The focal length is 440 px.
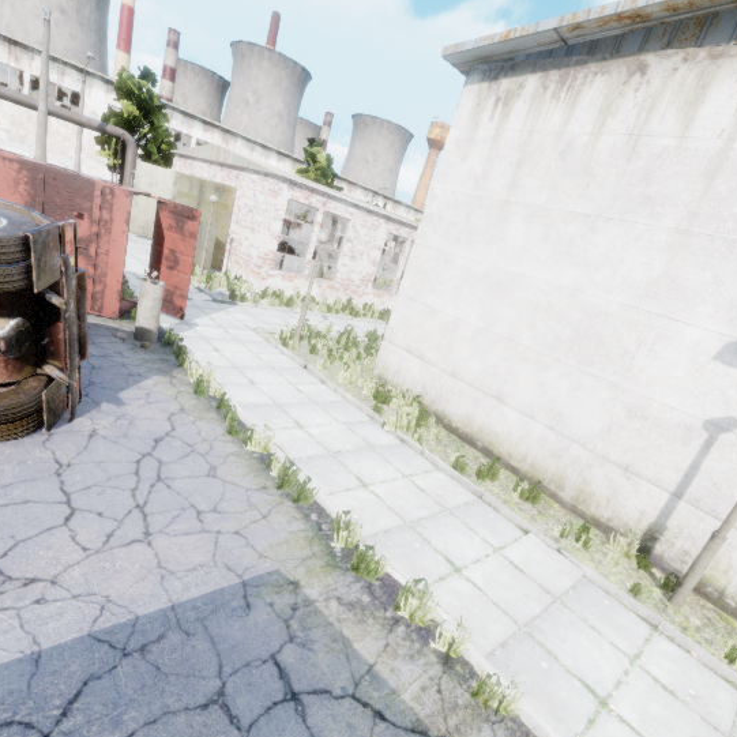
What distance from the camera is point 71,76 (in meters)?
38.4

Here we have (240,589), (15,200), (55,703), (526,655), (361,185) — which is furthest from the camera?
(361,185)

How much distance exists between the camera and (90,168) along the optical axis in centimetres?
4161

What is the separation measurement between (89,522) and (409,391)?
25.8 feet

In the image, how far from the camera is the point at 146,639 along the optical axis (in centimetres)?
369

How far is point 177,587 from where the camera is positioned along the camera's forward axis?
4.27 meters

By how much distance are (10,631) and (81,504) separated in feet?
5.42

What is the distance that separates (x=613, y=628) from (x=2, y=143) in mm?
51505

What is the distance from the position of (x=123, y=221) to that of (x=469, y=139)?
327 inches

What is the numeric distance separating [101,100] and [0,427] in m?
47.1

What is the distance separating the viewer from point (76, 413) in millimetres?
6638

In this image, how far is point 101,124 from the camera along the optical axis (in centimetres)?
2556

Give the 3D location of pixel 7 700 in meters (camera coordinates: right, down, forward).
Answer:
(-2.59, 2.38, 2.98)

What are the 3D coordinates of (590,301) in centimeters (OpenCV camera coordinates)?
(418, -124, 834)

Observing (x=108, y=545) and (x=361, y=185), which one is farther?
(x=361, y=185)

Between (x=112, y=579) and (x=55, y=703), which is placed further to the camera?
(x=112, y=579)

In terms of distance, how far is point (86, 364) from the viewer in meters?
8.28

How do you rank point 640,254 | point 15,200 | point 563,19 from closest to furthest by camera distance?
point 640,254 < point 563,19 < point 15,200

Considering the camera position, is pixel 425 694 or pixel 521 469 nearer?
pixel 425 694

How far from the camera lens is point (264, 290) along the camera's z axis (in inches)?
730

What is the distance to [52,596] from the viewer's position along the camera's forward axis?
3.81 meters

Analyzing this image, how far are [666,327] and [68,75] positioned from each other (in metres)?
50.0

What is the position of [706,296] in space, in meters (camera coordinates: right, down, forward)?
(5.39, -1.14, 7.10)
